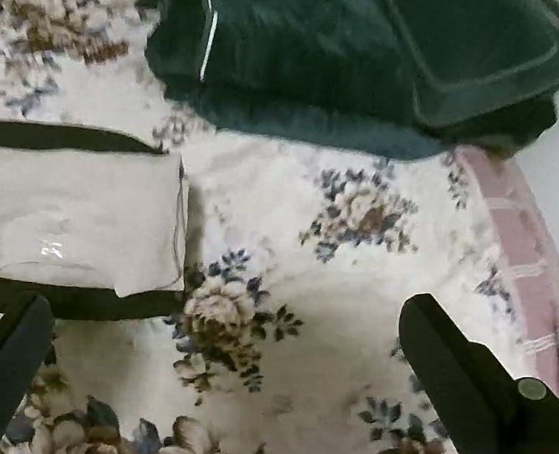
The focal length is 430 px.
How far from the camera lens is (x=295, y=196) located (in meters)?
0.667

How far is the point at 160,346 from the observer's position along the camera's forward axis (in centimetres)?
51.0

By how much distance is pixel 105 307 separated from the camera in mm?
449

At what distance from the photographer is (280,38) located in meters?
0.647

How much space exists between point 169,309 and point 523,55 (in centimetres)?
71.5

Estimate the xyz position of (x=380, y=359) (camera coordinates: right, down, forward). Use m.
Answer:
(0.143, 0.186, 0.566)

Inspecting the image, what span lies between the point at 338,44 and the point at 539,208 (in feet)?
1.841

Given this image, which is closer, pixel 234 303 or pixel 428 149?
pixel 234 303

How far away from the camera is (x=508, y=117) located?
2.375 feet

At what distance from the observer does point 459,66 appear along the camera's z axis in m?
0.655

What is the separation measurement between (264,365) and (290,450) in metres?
0.118

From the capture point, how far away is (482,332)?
2.041 feet

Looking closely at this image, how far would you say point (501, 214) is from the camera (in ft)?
2.484

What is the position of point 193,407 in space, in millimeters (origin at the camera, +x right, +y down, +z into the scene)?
(-98, 222, 481)

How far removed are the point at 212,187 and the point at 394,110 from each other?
13.33 inches

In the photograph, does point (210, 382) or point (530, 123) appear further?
point (530, 123)

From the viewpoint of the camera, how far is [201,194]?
63.3 centimetres

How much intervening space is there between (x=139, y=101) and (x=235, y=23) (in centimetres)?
21.7

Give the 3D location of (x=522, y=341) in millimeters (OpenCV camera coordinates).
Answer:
(419, 206, 628)

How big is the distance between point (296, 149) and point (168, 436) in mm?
488
